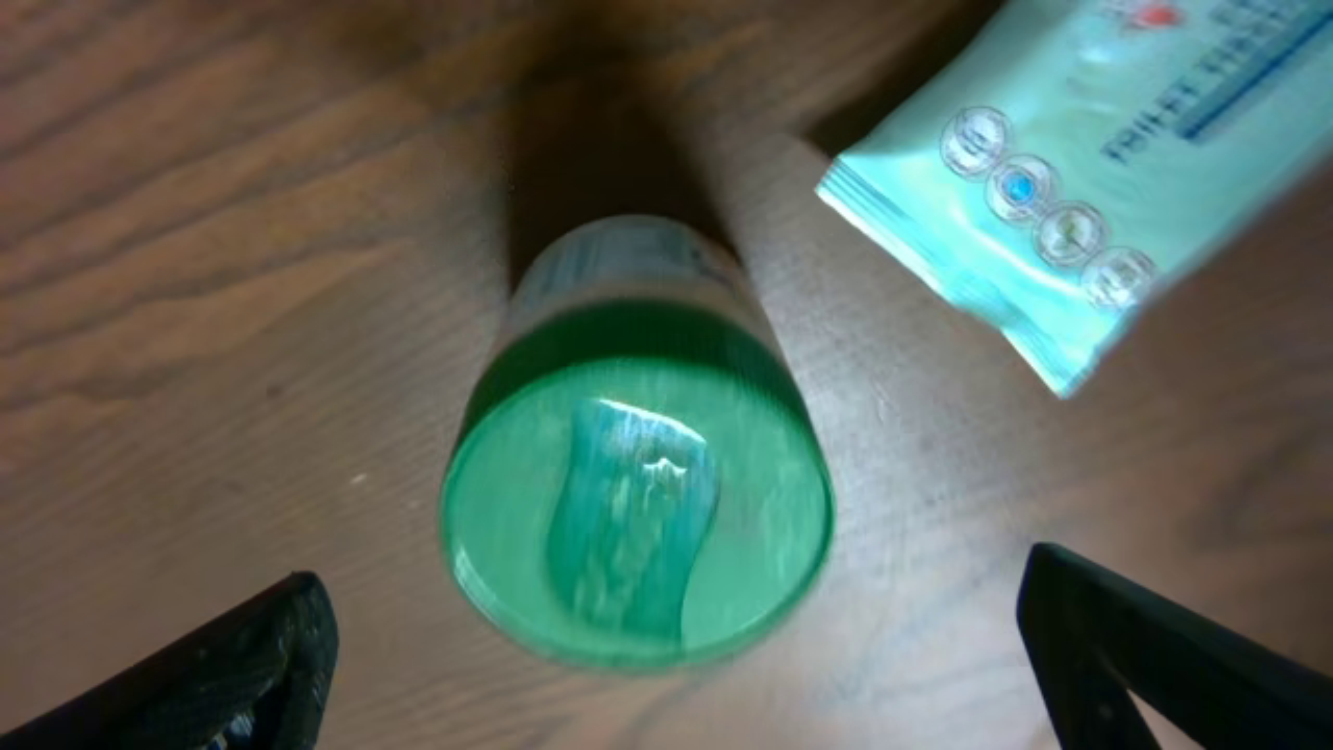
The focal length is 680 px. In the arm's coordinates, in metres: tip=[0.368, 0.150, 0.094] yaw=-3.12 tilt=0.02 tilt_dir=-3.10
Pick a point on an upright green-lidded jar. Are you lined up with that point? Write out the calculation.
Upright green-lidded jar: pixel (634, 488)
Where the gripper would land: (658, 541)
Error right in the image: about -0.004 m
Error up in the image: about 0.010 m
Image right, in the arm's axes = (cos(yaw), sin(yaw)) = (cos(-3.12), sin(-3.12)) = (-1.000, -0.022)
Image up, in the arm's axes = (-sin(yaw), cos(yaw)) = (0.022, -1.000)
Move = error right * image right + error up * image up = -0.004 * (-1.000, -0.022) + 0.010 * (0.022, -1.000) = (0.004, -0.010) m
New position = tip + move = (0.368, 0.150) + (0.004, -0.010) = (0.372, 0.140) m
Length of the move = sqrt(0.004^2 + (-0.010)^2) = 0.011 m
Lined up (within 0.02 m)? 0.011 < 0.02, so yes
